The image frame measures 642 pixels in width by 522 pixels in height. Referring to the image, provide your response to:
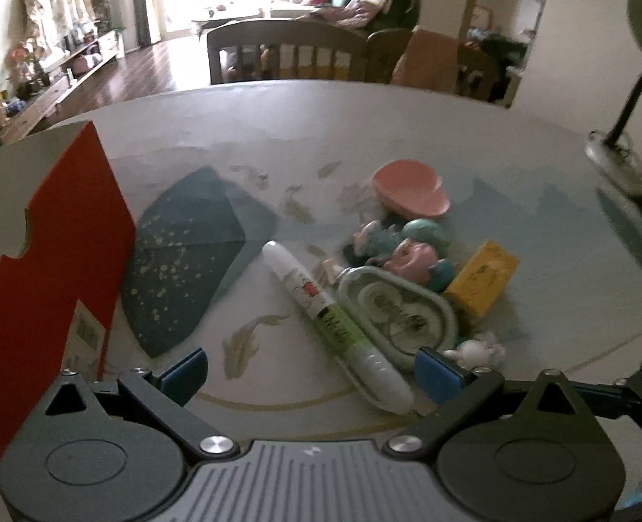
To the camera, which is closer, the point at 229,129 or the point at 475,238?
the point at 475,238

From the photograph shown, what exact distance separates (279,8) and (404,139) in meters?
2.390

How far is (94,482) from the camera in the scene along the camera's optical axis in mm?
35

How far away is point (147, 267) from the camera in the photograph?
0.718 feet

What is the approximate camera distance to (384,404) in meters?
0.163

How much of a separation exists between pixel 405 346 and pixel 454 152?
276mm

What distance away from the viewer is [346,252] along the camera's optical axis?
0.241 meters

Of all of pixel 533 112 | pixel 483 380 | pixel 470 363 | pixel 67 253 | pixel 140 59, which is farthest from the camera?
pixel 140 59

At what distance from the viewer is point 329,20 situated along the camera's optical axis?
1.503 metres

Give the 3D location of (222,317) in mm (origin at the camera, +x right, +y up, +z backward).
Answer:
(-64, -36, -200)

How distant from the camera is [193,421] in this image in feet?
0.219

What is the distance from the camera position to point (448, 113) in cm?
42.6

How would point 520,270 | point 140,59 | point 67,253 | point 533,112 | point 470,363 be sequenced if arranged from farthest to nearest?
point 140,59 → point 533,112 → point 520,270 → point 470,363 → point 67,253

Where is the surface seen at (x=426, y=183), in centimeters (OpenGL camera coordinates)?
(9.4, 7.0, -27.3)

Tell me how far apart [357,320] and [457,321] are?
0.067 m

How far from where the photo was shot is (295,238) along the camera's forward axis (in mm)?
246

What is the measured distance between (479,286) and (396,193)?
0.109 m

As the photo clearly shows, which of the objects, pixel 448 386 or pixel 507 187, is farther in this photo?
pixel 507 187

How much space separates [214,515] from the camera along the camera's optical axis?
36mm

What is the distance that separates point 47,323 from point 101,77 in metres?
3.923

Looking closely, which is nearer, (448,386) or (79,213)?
(448,386)

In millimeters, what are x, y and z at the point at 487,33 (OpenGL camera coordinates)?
(1775, 2429, -2430)
